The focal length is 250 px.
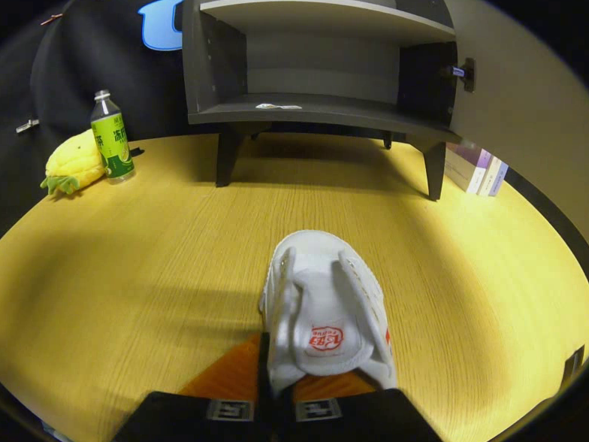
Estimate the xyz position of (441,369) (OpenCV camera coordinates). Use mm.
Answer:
(121, 132, 135)

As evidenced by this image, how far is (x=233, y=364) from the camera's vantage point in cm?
9.9

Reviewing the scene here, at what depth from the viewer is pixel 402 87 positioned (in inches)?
17.13

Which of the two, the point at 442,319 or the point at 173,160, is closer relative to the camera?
the point at 442,319

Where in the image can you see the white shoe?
(326,307)

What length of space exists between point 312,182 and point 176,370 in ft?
1.04

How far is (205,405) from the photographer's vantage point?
0.180 feet

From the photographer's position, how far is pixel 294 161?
16.56 inches

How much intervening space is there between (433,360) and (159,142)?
0.71 metres

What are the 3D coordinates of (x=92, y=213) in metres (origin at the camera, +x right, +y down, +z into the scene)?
(-0.309, -0.020, 0.285)

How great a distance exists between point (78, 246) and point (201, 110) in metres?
0.26

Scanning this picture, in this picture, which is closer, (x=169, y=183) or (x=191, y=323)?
(x=191, y=323)

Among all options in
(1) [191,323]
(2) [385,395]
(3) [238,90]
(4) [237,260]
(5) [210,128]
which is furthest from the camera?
(5) [210,128]

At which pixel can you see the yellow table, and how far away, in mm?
(129, 269), 204 mm

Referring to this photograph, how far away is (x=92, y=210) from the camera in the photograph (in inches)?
11.48

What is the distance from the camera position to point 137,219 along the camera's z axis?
0.28 m

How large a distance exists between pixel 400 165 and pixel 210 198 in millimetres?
354

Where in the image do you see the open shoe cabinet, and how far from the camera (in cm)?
(321, 59), 43.9 cm

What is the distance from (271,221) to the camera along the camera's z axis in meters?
0.28

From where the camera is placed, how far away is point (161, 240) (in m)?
0.24
